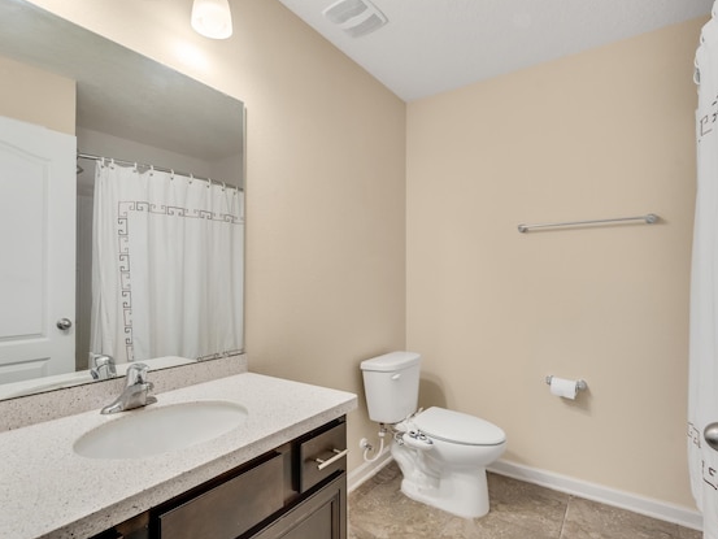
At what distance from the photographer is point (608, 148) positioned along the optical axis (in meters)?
2.11

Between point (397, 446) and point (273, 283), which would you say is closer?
point (273, 283)

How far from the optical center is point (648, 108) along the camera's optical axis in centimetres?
201

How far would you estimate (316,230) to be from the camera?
1.99 m

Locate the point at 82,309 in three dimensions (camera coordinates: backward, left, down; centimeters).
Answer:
(-118, 79, 11)

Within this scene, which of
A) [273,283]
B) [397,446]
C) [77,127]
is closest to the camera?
[77,127]

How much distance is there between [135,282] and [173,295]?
0.14m

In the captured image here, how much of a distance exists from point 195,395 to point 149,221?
1.93ft

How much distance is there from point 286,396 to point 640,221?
1.84m

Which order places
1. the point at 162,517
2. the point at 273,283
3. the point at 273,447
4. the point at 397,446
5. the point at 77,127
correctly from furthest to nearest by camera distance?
the point at 397,446, the point at 273,283, the point at 77,127, the point at 273,447, the point at 162,517

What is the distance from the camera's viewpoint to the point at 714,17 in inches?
48.4

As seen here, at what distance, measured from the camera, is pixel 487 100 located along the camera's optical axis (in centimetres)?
245

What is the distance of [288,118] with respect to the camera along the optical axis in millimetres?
1845

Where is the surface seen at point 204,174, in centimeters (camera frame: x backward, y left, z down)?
(-154, 57, -35)

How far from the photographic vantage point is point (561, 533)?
1.86m

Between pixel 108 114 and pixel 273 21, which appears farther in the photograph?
pixel 273 21

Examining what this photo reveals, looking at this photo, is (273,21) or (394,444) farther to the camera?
(394,444)

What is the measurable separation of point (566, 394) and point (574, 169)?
115cm

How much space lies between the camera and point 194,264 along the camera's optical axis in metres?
1.50

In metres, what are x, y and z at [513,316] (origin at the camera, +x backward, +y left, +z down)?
(-2.36, -0.86, 0.26)

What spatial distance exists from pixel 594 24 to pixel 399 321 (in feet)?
5.97

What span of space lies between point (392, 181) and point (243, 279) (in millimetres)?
1313

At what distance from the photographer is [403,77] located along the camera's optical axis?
7.92 ft
